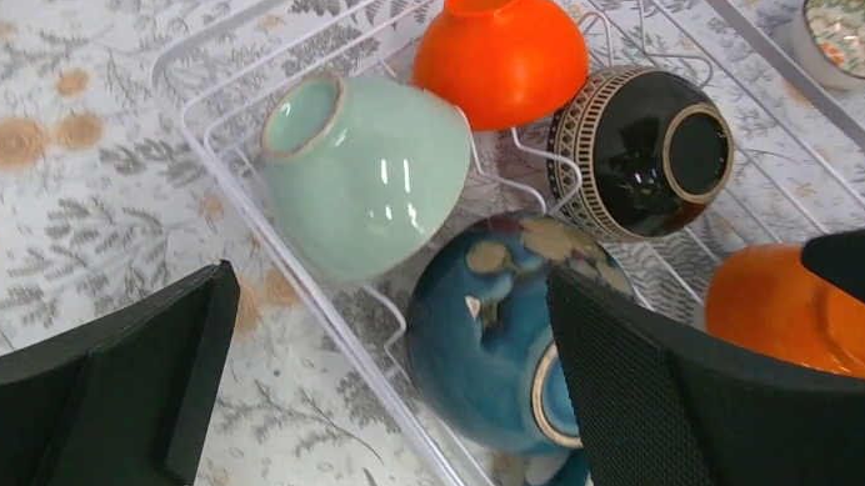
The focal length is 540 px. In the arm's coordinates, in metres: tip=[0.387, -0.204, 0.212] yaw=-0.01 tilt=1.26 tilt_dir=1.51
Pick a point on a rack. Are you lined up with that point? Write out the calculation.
Rack: at (223, 88)
Where the gripper would land, going straight down: (349, 348)
Offset right in the picture ≈ -0.096 m
Offset up in the picture ≈ 0.181 m
Picture right, in the arm's axes = (cos(yaw), sin(yaw)) = (cos(-0.01), sin(-0.01)) = (1.000, -0.010)
Picture up, in the arm's axes = (-sin(yaw), cos(yaw)) = (0.010, 1.000)
Move = offset right × picture right + offset up × picture up = -0.096 × (1.000, -0.010) + 0.181 × (0.010, 1.000) = (-0.094, 0.182) m
Target = tip + move = (0.387, -0.204) + (-0.094, 0.182) = (0.293, -0.022) m
Length of the move = √((-0.094)² + 0.182²) = 0.205 m
Lined up (within 0.02 m)? 0.205 ≥ 0.02, so no
